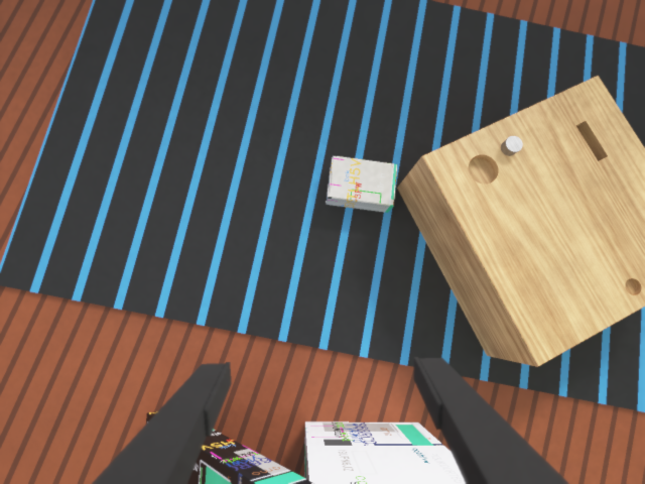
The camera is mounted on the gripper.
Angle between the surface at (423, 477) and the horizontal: 90 deg
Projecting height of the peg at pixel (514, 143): 0.8 centimeters
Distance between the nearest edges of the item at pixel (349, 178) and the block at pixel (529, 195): 0.6 centimeters
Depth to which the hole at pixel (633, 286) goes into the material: 0.5 centimeters
